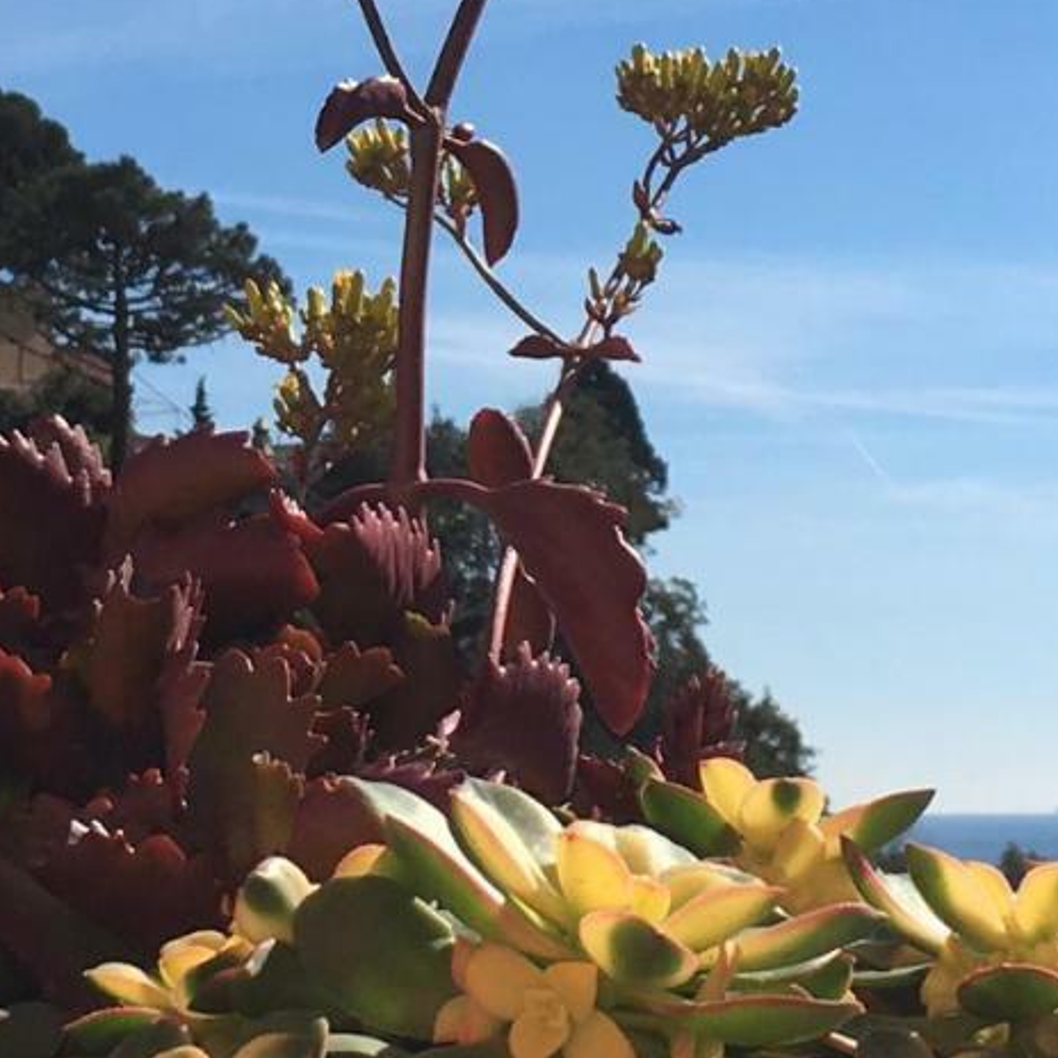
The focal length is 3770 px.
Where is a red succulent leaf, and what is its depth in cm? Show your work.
Location: (580, 582)
Edges: (521, 484), (644, 705)
Span in the image = sqrt((644 - 521)^2 + (705 - 484)^2) = 253 px
Actual span: about 9.4 cm
Distance = focal length * actual span / span in the image = 3770 * 9.4 / 253 = 140.1 cm
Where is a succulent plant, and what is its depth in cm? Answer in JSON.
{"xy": [76, 687], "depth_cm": 139.2}
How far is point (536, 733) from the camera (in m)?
1.397
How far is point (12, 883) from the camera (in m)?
1.384
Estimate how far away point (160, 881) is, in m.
1.382
